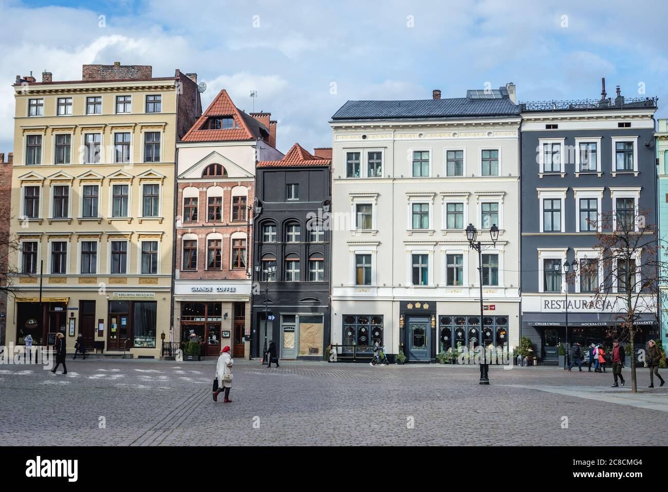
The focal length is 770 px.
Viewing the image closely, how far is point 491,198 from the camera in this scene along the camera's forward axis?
48.9 metres

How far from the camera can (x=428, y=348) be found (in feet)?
159

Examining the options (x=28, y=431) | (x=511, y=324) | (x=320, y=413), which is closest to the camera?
(x=28, y=431)

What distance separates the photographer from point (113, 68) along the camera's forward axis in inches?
2254

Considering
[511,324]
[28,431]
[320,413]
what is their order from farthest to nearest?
[511,324], [320,413], [28,431]

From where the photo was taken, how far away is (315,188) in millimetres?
51094

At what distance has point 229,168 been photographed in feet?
172

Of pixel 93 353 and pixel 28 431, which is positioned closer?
pixel 28 431

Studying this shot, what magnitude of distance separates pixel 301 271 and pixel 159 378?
20.0 m

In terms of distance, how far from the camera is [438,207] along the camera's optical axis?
4934 centimetres

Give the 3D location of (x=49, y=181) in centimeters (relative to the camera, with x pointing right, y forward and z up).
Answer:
(-2004, 5434, 453)

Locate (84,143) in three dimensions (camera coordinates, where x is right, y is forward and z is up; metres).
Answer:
(-17.60, 54.41, 7.21)

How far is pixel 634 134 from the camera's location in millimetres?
47719

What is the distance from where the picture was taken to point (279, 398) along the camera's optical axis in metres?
23.3

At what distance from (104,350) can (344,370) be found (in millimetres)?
19929

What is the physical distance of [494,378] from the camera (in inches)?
1347

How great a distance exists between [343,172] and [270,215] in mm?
5645

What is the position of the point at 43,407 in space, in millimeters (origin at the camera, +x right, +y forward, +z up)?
(-7480, 19891, -4174)

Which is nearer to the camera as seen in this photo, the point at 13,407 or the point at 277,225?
the point at 13,407

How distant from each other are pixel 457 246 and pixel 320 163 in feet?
34.5

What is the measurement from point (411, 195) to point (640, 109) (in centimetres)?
1495

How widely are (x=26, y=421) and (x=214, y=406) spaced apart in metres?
5.16

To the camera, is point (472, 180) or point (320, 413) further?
point (472, 180)
